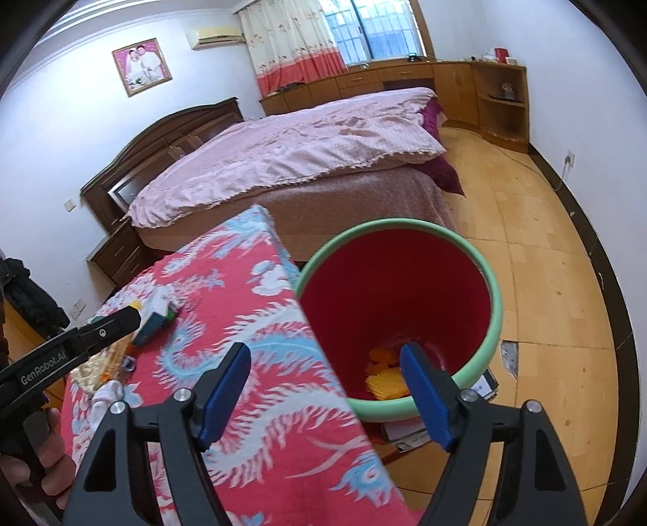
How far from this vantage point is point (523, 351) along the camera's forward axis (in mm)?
569

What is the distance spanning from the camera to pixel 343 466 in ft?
0.42

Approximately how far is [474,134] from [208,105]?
280.8 cm

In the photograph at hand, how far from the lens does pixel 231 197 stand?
0.85m

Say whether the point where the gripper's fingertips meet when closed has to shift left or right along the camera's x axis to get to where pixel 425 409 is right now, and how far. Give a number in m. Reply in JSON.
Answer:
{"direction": "right", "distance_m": 0.037}

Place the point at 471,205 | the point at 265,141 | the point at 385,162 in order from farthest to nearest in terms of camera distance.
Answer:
the point at 265,141
the point at 471,205
the point at 385,162

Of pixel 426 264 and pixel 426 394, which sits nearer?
pixel 426 394

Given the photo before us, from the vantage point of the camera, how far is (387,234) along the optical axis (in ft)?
1.04

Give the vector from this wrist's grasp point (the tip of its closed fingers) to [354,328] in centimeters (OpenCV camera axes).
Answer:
(4.8, 4.1, 27.4)

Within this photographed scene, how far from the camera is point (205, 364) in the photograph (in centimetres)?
22.0

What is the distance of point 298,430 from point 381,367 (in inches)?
11.30

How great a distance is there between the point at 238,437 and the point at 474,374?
0.632 ft

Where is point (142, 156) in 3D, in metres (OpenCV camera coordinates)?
(-1.612, -1.102, 1.545)

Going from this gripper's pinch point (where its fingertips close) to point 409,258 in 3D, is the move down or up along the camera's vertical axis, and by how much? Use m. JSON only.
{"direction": "up", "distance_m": 0.068}

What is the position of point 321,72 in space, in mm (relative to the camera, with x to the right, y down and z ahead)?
(-39, -2594, 2269)

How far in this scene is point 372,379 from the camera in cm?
38.4

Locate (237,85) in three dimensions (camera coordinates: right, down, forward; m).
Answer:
(-1.111, -2.505, 2.295)

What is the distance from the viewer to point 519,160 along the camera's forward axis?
1322 millimetres

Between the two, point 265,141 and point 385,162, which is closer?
point 385,162

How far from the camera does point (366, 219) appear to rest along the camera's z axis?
689mm

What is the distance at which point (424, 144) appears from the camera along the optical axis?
0.55 m

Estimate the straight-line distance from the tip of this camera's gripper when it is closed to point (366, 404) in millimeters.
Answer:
80

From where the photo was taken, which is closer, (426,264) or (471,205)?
(426,264)

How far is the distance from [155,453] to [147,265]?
6.018 ft

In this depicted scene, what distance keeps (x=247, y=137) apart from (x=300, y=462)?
206.2 centimetres

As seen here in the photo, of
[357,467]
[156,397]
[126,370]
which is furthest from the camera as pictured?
[126,370]

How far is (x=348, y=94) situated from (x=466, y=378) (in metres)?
3.09
